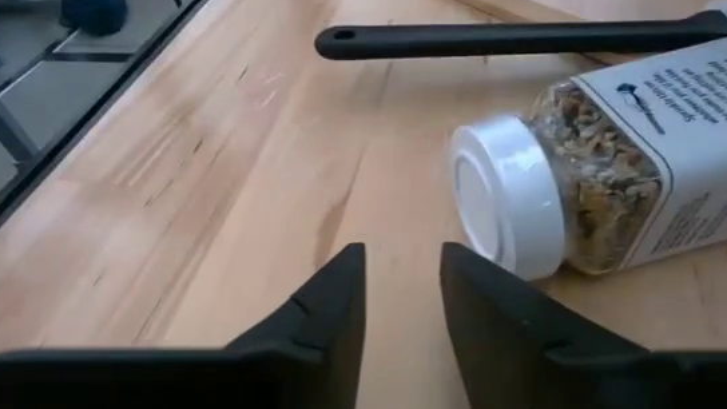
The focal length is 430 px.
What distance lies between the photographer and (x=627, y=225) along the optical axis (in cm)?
10.5

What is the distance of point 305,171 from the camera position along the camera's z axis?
0.549 ft

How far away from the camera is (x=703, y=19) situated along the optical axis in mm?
171

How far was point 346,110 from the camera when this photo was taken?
188 mm

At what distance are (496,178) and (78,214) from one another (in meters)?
0.159

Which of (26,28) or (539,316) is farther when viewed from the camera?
(26,28)

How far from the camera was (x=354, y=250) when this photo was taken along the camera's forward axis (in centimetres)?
10.0

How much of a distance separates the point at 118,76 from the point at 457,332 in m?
0.235

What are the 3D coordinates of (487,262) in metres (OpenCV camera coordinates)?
(0.026, 0.012, 0.093)

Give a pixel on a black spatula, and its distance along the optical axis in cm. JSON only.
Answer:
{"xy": [513, 39], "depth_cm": 17.2}

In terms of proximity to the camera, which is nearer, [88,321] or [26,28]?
[88,321]

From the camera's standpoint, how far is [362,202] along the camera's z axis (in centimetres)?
15.3

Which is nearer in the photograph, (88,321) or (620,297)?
(620,297)

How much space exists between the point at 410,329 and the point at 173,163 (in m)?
0.122

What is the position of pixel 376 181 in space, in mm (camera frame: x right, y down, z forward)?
(5, -9, 159)

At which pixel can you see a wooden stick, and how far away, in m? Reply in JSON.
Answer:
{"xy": [500, 3], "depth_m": 0.215}

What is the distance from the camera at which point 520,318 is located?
6.8cm

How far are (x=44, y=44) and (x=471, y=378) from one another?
2.566 m

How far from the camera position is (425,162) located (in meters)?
0.161
